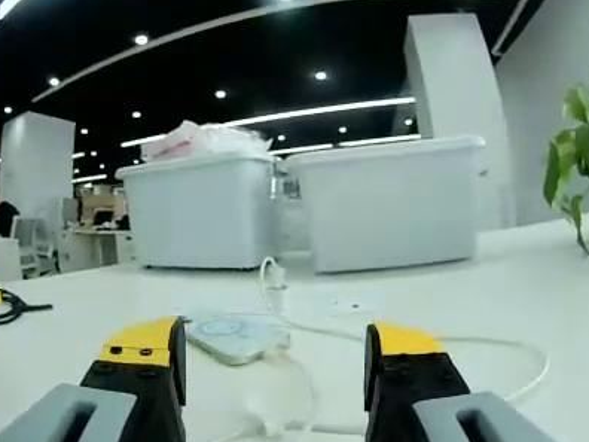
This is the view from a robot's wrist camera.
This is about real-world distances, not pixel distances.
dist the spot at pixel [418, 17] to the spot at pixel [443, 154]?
Around 9.3 ft
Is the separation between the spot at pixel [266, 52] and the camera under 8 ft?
No
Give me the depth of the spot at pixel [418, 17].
Around 8.1 ft
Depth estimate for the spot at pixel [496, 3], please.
Around 7.7 ft
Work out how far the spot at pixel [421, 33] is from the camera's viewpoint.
Around 8.1 ft
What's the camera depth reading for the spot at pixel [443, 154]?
Around 1.8 ft
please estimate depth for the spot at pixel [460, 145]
Around 1.7 ft
